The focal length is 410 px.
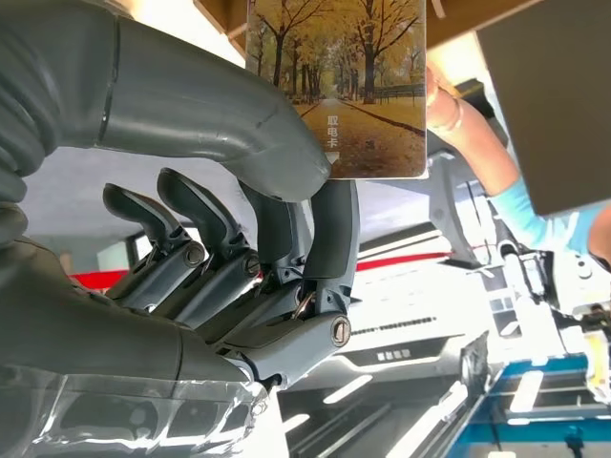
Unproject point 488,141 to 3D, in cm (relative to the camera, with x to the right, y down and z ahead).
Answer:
(33.3, -15.9, 74.3)

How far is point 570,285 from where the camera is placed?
189.1cm

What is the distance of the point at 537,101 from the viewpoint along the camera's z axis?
0.915ft

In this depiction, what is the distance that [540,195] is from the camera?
265mm

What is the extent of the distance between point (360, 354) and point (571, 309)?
6971 mm

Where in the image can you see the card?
(338, 85)

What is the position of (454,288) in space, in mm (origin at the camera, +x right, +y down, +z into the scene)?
(2807, 1120, 7659)

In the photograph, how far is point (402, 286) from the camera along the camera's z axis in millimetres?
8141

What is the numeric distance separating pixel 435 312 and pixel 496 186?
751.4 cm

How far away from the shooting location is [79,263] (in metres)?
3.812

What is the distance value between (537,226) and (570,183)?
594mm

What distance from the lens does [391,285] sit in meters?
8.245

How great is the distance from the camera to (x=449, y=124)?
0.655 meters

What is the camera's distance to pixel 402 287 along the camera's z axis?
814.0 centimetres

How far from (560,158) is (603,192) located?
0.109 ft
